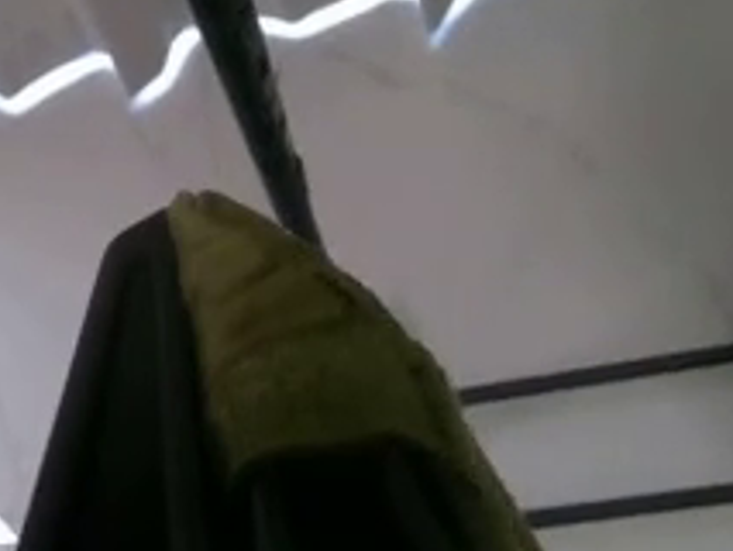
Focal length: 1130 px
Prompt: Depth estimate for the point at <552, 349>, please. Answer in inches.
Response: 50.5 in

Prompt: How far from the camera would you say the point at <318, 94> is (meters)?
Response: 1.514 m

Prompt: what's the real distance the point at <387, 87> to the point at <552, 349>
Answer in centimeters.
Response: 42.5 cm

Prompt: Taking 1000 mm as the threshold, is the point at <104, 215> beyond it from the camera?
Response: yes

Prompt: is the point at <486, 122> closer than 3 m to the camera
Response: yes

